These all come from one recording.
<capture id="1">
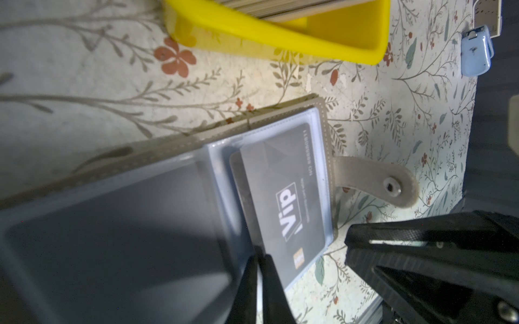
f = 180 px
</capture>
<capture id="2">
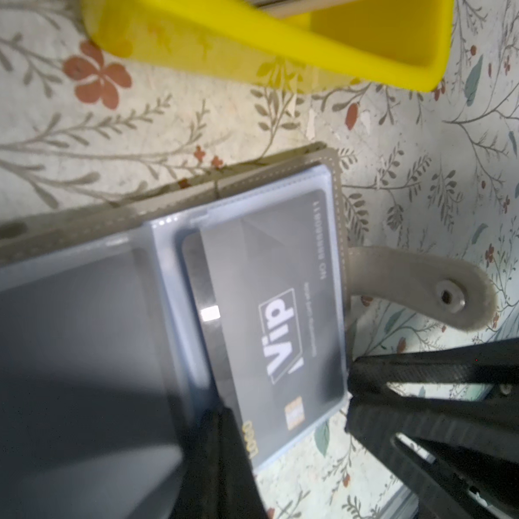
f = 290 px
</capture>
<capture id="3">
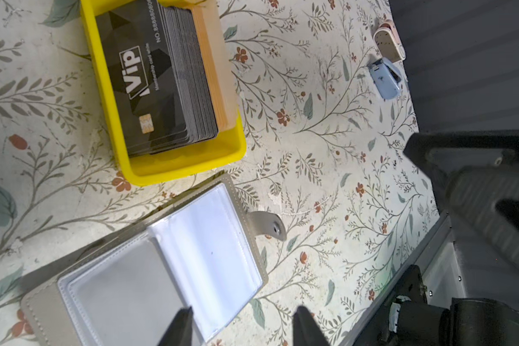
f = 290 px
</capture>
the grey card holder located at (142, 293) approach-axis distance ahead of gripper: 7.1 cm
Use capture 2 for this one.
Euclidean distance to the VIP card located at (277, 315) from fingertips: 4.0 cm
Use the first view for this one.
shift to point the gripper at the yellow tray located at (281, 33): 0.7 cm to the right and 9.5 cm up
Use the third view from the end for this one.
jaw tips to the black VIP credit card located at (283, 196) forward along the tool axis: 2.0 cm
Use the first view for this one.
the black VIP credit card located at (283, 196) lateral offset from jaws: 1.4 cm to the right
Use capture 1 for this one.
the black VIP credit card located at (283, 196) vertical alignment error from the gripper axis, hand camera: 2.7 cm up
